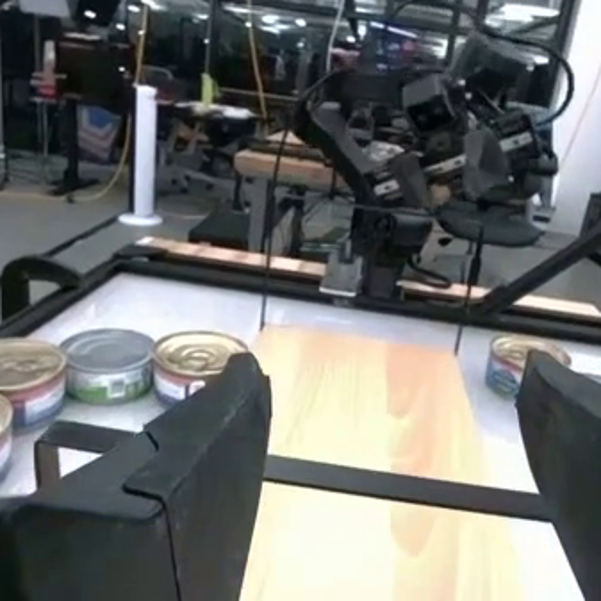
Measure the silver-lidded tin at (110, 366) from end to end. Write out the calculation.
True span ≈ 7.0 cm
Opposite edges: (68, 366), (150, 366)
Apparent span = 150 − 68 = 82 px
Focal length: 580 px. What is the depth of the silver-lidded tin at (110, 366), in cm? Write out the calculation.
Distance from the camera = focal length × true span / apparent span = 580 × 7.0 / 82 = 49.5 cm
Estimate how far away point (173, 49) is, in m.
4.112
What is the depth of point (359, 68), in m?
0.796
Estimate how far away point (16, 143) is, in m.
4.744
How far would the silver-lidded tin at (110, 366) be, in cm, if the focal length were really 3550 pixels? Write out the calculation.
Distance from the camera = focal length × true span / apparent span = 3550 × 7.0 / 82 = 303.0 cm
